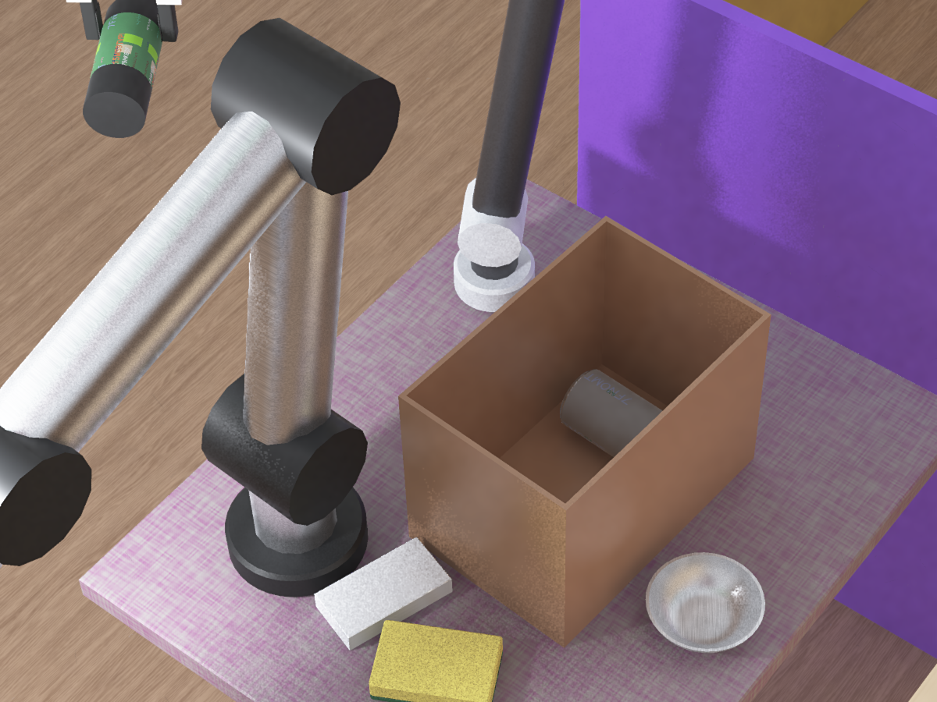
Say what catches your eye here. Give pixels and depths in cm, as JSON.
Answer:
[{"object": "bowl", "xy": [705, 602], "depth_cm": 210.9}]

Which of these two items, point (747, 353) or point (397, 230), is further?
point (397, 230)

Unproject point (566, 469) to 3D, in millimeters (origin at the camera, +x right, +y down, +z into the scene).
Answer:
(99, 120, 2219)

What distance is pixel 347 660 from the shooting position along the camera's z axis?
208.1 centimetres

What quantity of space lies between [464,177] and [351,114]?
168.5cm

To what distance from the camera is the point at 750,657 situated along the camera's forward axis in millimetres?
2072

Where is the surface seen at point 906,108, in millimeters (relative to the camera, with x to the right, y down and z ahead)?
(449, -249, 2245)

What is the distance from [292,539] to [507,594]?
21.2cm

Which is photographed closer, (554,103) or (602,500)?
(602,500)

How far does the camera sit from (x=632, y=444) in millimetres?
1962

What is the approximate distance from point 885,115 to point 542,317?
43.7 cm

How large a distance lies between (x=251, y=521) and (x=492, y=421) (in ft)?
0.841

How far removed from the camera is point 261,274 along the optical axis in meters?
1.883

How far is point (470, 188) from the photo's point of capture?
231.8cm

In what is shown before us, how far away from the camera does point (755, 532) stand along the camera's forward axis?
2166mm

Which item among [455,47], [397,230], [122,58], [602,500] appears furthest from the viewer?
[455,47]

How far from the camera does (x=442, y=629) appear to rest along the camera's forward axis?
2.069 meters

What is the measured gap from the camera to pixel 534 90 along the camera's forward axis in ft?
7.012
